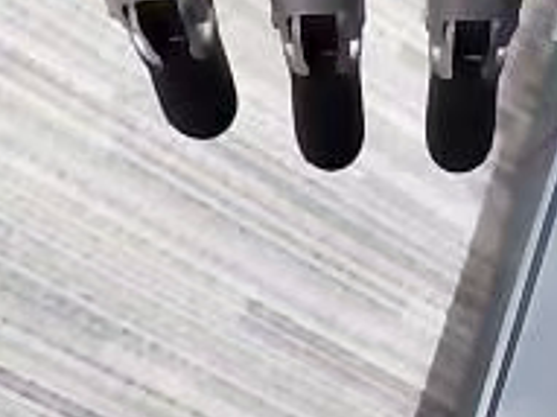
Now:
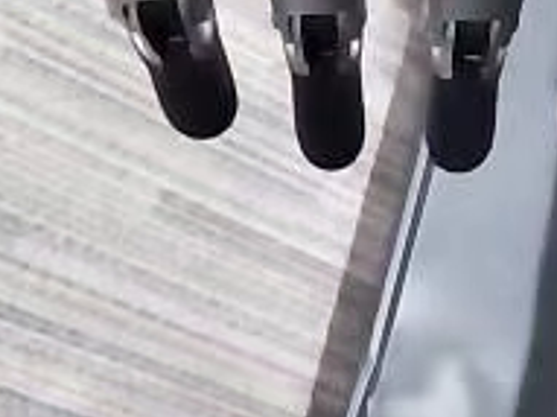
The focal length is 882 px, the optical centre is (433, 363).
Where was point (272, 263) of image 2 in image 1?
[352, 380]
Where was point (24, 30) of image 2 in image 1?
[130, 135]
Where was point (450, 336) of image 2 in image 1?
out of view
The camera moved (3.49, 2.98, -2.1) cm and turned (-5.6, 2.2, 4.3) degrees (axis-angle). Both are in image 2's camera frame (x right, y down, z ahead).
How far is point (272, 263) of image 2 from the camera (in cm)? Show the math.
Match in image 1: (352, 380)
Lens distortion: small
Without the rotation = (352, 380) rotated by (5.6, -2.2, -4.3) degrees = (316, 301)
Shift in x = 316 − 272 = 44 px
Pixels from centre = 316 − 433 = -117 px
Depth = (focal length × move right − pixels from centre × move ahead) / shift = (882 × 3.49 − (-117) × (-2.1)) / 44 = (3078.18 − 245.7) / 44 = 2832.48 / 44 = 64.4 cm
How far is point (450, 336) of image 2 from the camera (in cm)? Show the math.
Match in image 1: out of view, so can't triangulate
Depth by eye ≈ 53.1 cm
